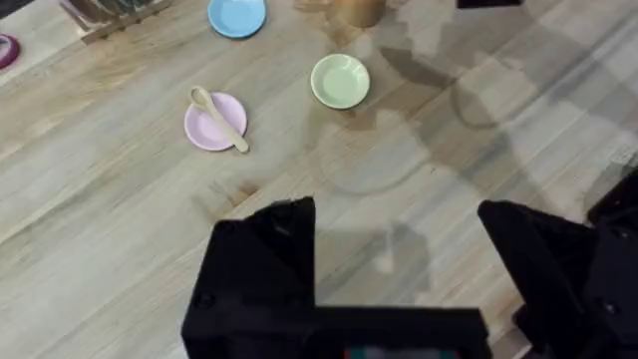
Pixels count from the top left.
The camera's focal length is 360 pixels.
Input: what depth is the pale wooden spoon at 220,118 at
Options: 22.5 centimeters | 47.1 centimeters
Output: 47.1 centimeters
Input: Less than 32 centimeters from the camera: is that where point 593,149 is?
Options: No | Yes
Output: No
Input: Quick one: depth of point 56,278?
Options: 108.1 centimeters | 68.1 centimeters | 42.9 centimeters | 171.6 centimeters
Output: 42.9 centimeters
Input: What's the distance to point 230,31 from the camera position?
Options: 87.4 centimeters | 28.6 centimeters | 50.0 centimeters
Output: 50.0 centimeters
Input: depth from camera for point 426,295
Options: 22.3 centimeters | 44.6 centimeters
Output: 44.6 centimeters
Input: Checking: how far is point 33,113 from my camera right now?
Options: 31.0 centimeters | 46.9 centimeters
Output: 46.9 centimeters
Input: how far is it point 426,295 to the pale wooden spoon at 220,118
Options: 164.2 centimeters | 15.6 centimeters | 34.2 centimeters | 74.9 centimeters
Output: 34.2 centimeters
